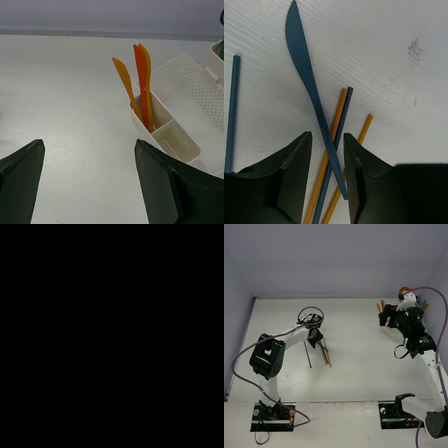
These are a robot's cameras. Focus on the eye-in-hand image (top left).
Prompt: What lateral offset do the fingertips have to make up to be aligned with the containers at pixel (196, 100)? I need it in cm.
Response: 22.7 to the right

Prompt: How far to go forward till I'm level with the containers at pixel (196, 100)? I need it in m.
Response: 0.232

